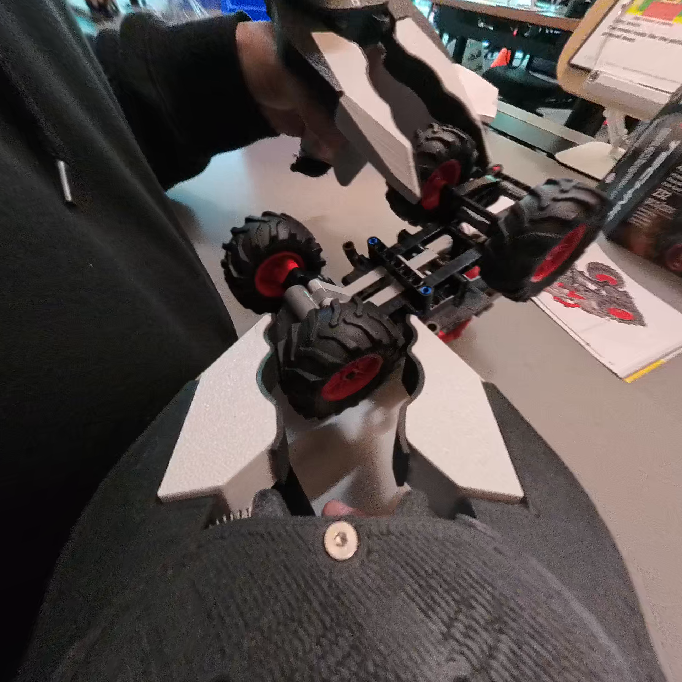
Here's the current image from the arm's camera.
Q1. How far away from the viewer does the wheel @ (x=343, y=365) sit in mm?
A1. Looks like 109 mm.

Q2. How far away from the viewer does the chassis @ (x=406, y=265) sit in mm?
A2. Looks like 159 mm.

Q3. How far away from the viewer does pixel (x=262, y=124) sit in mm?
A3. Looks like 241 mm.

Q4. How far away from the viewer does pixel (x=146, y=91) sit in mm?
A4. Looks like 218 mm.

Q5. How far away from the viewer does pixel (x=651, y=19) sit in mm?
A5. Looks like 338 mm.

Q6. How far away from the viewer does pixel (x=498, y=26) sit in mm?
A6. Looks like 1548 mm.

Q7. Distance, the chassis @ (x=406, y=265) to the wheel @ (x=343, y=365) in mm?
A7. Around 79 mm.

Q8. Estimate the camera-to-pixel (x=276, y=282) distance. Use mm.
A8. About 153 mm.

